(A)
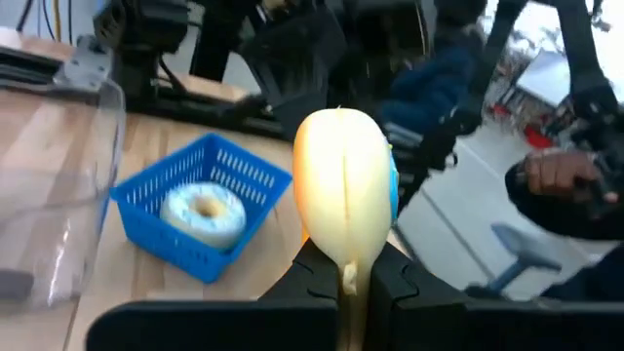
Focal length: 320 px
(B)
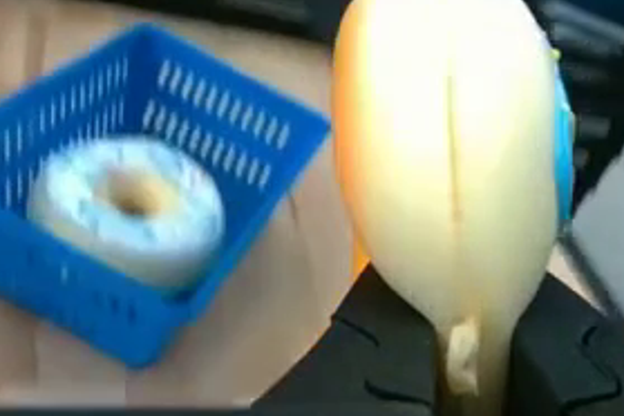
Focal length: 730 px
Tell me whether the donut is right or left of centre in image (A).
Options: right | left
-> left
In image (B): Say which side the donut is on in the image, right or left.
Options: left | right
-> left
